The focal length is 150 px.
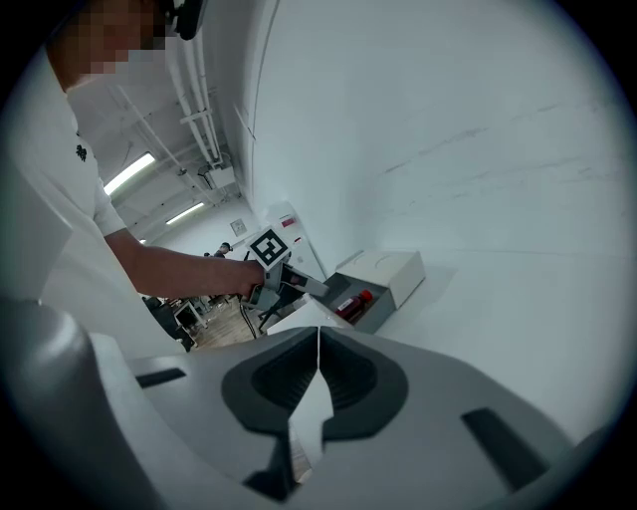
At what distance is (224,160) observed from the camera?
7.168 feet

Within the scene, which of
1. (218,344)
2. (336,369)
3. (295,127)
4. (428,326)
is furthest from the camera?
(218,344)

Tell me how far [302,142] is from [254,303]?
797 mm

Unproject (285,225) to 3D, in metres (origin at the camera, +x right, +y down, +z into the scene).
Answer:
(-0.285, -0.232, 1.243)

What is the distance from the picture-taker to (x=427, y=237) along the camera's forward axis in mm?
423

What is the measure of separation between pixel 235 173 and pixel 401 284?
3.83 meters

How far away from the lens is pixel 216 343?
5.953 feet

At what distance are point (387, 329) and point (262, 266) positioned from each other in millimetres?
271

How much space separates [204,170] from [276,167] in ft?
6.77

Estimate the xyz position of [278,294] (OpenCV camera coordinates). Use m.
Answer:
(-0.082, 0.083, 0.291)

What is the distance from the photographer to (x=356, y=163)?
1.655 ft

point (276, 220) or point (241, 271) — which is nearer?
point (241, 271)

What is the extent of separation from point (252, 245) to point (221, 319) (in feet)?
10.13

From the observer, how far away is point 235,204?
3.91 metres

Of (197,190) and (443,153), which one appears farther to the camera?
(197,190)

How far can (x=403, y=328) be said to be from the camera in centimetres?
24.4

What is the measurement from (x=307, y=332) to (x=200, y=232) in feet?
15.98

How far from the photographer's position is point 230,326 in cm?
211.8

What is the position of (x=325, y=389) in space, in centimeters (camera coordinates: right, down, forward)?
(1.2, 23.0, 20.1)

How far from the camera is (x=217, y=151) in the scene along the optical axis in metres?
1.65

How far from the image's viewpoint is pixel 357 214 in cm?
65.5

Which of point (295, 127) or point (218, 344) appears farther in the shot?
point (218, 344)

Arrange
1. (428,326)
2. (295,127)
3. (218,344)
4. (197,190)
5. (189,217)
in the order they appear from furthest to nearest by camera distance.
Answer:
1. (189,217)
2. (197,190)
3. (218,344)
4. (295,127)
5. (428,326)
